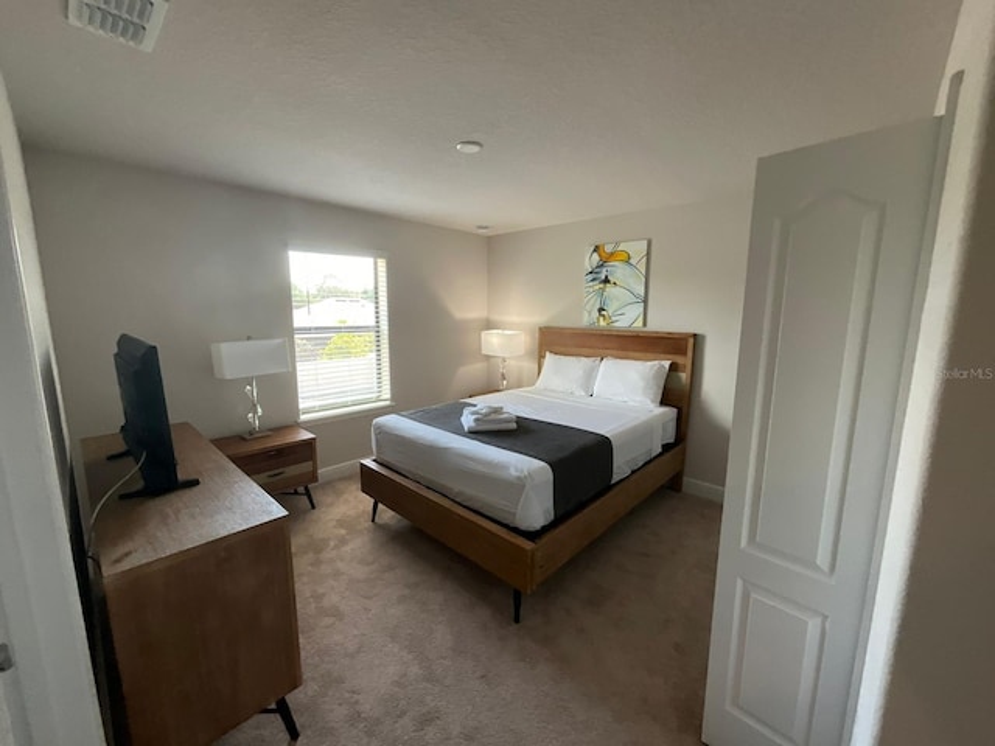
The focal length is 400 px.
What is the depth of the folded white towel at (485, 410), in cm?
275.8
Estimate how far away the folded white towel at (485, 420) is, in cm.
265.0
